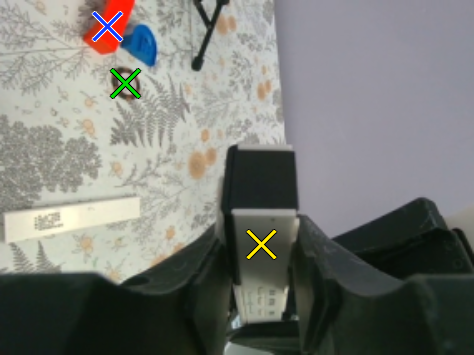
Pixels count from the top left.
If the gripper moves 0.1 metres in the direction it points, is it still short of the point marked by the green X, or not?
Yep.
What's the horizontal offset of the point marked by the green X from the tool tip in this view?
Left by 0.178 metres.
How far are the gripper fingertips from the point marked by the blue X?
0.322 metres.
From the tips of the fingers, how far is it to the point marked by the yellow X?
0.044 metres.
